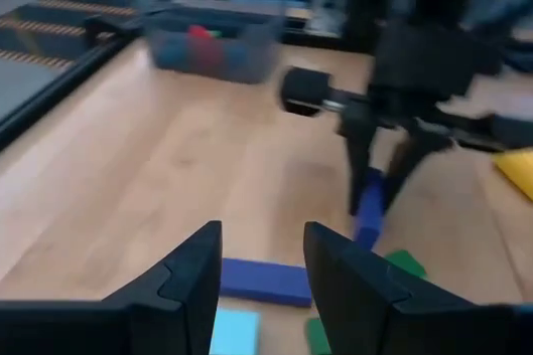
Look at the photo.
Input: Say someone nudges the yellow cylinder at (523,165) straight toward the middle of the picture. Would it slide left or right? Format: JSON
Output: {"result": "left"}
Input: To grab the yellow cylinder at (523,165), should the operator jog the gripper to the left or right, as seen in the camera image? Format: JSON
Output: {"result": "right"}
